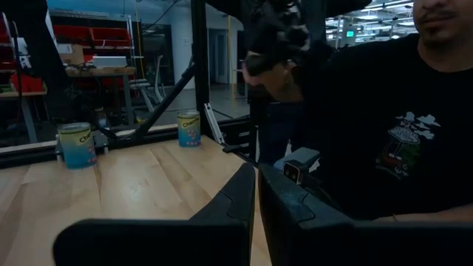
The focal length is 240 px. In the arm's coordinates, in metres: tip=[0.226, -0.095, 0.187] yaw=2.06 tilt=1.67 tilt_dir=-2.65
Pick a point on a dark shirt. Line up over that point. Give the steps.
Dark shirt: at (384, 117)
Spot straight below the gripper: below the image
Offset right in the image ≈ 0.267 m
Offset up in the image ≈ 0.350 m
Image right, in the arm's axes = (cos(yaw), sin(yaw)) = (cos(2.06), sin(2.06)) = (-0.470, 0.883)
Image up, in the arm's axes = (-sin(yaw), cos(yaw)) = (-0.883, -0.470)
Move = offset right × image right + offset up × image up = 0.267 × (-0.470, 0.883) + 0.350 × (-0.883, -0.470) = (-0.435, 0.071) m
Target = tip + move = (0.226, -0.095) + (-0.435, 0.071) = (-0.209, -0.024) m
Distance to move = √((-0.435)² + 0.071²) = 0.441 m
Already lined up (within 0.02 m)? 0.441 ≥ 0.02, so no
